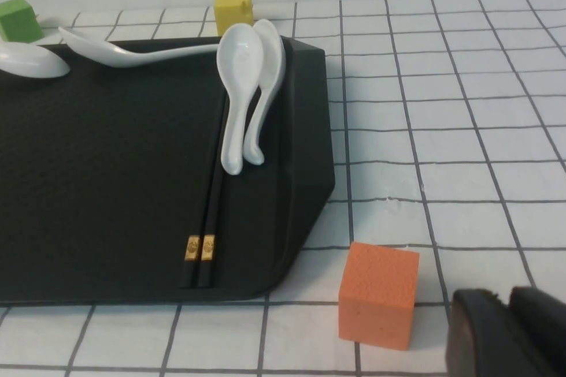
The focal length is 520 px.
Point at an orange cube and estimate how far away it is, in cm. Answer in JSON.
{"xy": [378, 294], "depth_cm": 24.3}
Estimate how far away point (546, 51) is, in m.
0.466
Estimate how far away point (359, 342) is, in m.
0.264
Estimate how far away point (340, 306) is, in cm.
25.0
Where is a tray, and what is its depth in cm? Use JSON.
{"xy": [51, 176], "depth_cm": 37.9}
